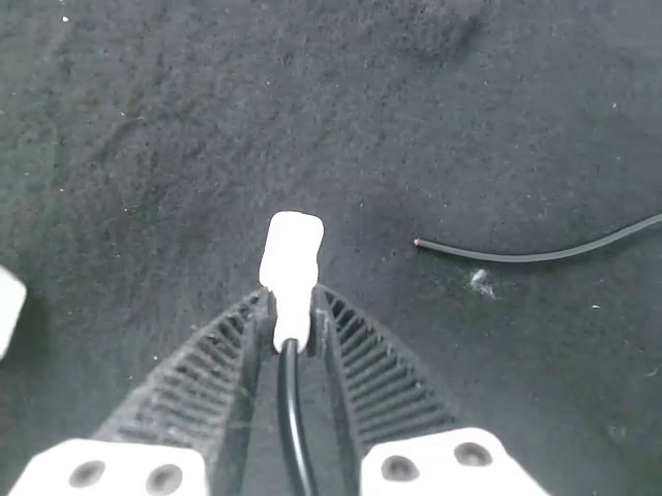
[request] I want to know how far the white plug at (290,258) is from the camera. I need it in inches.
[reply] 5.4 in.
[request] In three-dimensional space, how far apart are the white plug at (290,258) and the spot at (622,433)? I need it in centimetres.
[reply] 14.6 cm.
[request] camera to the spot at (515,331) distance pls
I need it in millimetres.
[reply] 180 mm.
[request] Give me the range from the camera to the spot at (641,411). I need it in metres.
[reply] 0.179 m.
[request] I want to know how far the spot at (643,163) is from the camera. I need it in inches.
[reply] 7.3 in.
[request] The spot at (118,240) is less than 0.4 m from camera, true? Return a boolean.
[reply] True
